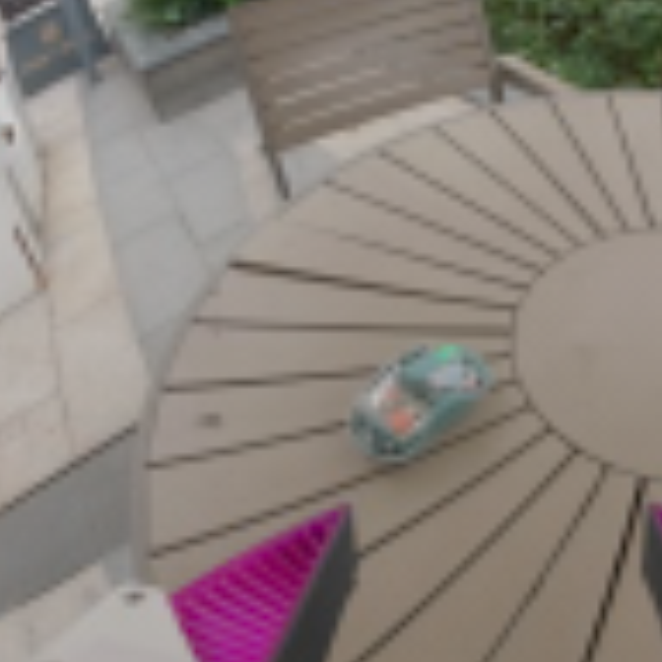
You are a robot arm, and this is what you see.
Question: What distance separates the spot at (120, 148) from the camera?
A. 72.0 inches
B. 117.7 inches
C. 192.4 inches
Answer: B

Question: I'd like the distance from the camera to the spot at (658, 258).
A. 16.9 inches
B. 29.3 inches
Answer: A

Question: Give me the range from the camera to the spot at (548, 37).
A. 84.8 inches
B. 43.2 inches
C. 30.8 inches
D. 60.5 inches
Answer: A

